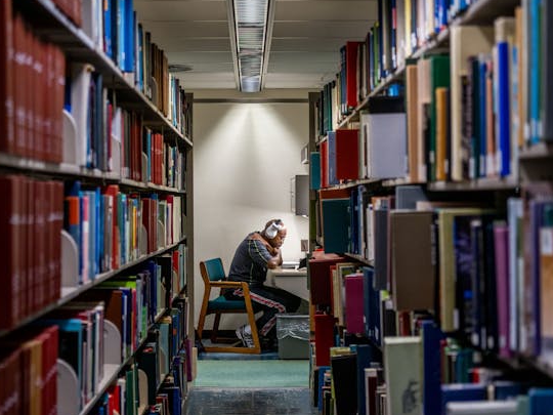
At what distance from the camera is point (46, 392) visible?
2185mm

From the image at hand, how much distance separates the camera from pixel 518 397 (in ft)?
5.77

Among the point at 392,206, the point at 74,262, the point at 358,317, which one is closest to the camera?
the point at 74,262

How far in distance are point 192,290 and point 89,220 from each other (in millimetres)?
5111

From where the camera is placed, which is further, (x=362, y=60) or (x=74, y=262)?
(x=362, y=60)

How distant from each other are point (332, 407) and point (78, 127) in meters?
2.91

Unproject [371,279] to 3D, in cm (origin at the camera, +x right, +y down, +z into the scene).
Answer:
(40, 30, 366)

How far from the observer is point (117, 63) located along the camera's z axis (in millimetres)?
3405

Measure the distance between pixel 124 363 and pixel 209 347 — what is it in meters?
4.83

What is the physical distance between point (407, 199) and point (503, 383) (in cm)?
103

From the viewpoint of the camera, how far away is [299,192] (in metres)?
8.32

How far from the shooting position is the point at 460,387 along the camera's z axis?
80.7 inches

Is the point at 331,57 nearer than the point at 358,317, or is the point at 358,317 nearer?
the point at 358,317

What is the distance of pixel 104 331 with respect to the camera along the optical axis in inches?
130

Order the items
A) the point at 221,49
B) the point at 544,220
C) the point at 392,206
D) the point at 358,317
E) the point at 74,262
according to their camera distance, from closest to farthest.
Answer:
the point at 544,220
the point at 74,262
the point at 392,206
the point at 358,317
the point at 221,49

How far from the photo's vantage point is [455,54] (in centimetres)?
226

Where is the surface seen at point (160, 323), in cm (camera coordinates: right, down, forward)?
(-68, 67, 498)

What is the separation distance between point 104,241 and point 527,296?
1735 mm

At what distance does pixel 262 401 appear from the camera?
641 cm

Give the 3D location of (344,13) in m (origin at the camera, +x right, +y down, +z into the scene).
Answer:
(0.42, -1.19, 5.35)

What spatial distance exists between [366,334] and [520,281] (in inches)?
83.2

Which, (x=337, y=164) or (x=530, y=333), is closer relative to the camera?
(x=530, y=333)

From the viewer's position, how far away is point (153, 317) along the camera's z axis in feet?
14.8
